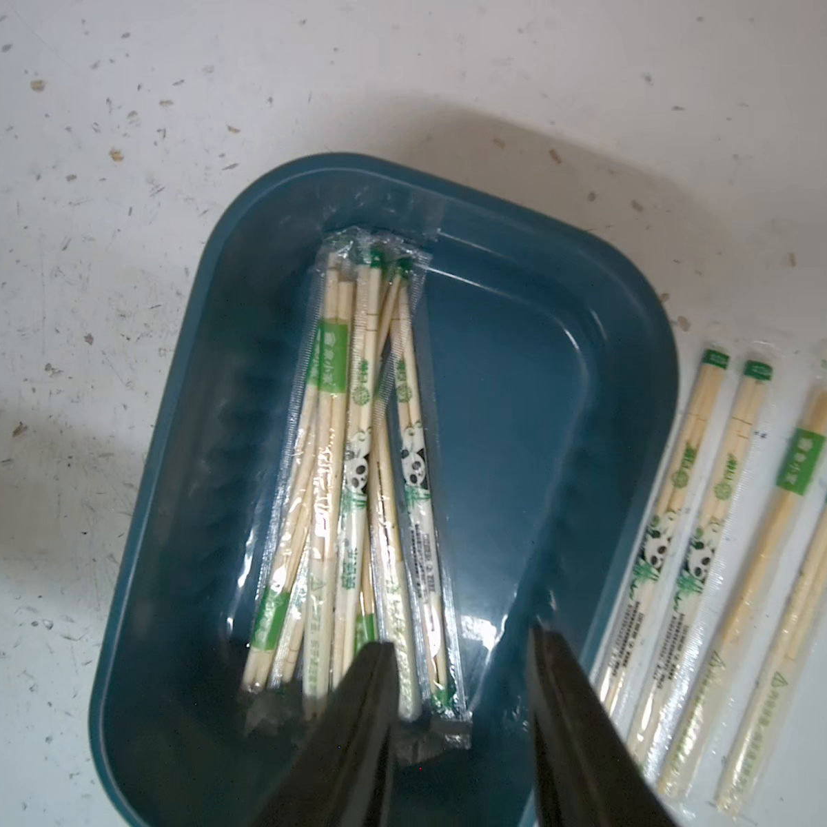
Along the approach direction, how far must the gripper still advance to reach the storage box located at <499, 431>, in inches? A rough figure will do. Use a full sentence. Counting only the direction the gripper points, the storage box located at <499, 431> is ahead of the jaw tips by 5in.
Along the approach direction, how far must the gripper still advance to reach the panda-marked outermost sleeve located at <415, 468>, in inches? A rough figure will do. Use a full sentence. Counting only the direction the gripper points, the panda-marked outermost sleeve located at <415, 468> is ahead of the jaw tips by 5in.
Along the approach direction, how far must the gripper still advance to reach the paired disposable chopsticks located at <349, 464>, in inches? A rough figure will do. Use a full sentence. Counting only the direction the gripper points, the paired disposable chopsticks located at <349, 464> is ahead of the jaw tips by 4in.
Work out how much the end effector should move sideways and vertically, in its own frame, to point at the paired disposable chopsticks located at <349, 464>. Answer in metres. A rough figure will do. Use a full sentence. The sideways and vertical offset from the gripper's axis to the paired disposable chopsticks located at <349, 464> is 0.05m to the left and 0.03m down.
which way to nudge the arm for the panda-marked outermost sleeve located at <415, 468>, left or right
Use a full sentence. Aligning the TCP with the panda-marked outermost sleeve located at <415, 468> requires a shift to the left.
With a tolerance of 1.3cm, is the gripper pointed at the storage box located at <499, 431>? No
